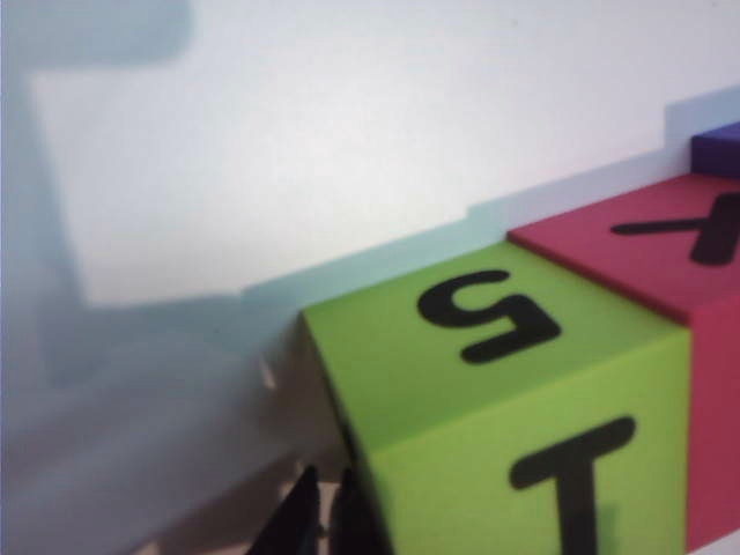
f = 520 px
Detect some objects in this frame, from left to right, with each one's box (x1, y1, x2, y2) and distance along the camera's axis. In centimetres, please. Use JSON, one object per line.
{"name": "green cube", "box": [304, 243, 690, 555], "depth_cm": 7.1}
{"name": "red cube", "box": [509, 175, 740, 550], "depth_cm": 9.5}

